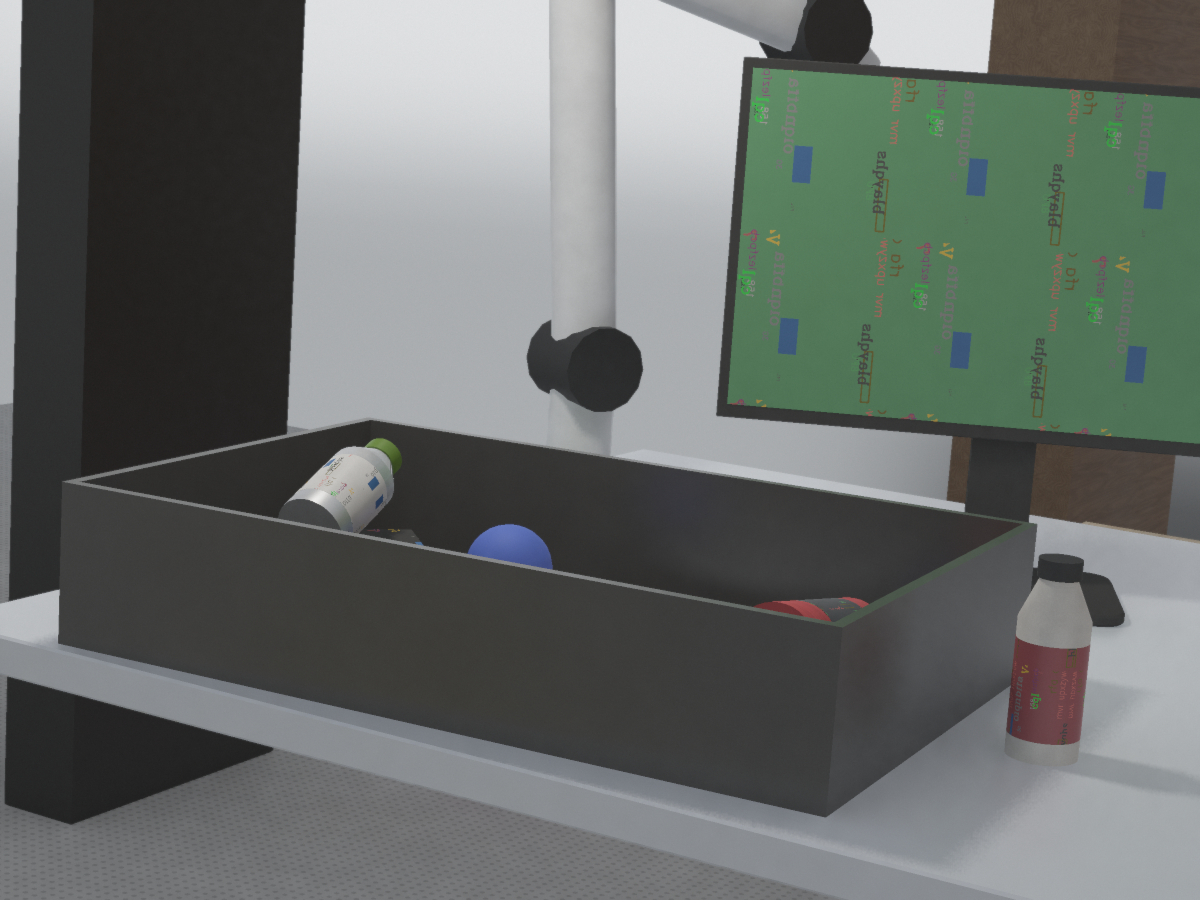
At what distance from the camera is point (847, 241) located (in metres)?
1.986

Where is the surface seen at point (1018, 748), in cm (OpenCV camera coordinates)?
(28.1, 20.0, 155.1)

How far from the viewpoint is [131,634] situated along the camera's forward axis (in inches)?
64.73

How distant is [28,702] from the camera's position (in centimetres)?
380.9

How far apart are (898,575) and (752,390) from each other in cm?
29.0

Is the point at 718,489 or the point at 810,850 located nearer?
the point at 810,850

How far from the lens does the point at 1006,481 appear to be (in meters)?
2.015

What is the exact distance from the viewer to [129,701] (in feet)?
5.346

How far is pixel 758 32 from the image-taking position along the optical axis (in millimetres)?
2306

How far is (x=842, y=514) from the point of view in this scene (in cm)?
180.4

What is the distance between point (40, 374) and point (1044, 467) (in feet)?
5.459

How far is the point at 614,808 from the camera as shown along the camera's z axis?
1.431 m

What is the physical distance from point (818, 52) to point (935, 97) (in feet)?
1.247

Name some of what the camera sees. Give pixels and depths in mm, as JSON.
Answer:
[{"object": "bottle", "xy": [347, 488], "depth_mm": 1660}]

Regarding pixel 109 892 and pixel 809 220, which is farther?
pixel 109 892

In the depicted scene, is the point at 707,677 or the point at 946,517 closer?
the point at 707,677

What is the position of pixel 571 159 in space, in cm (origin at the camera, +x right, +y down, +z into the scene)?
(-2.7, -27.7, 220.5)

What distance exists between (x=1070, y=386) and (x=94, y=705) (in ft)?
7.365
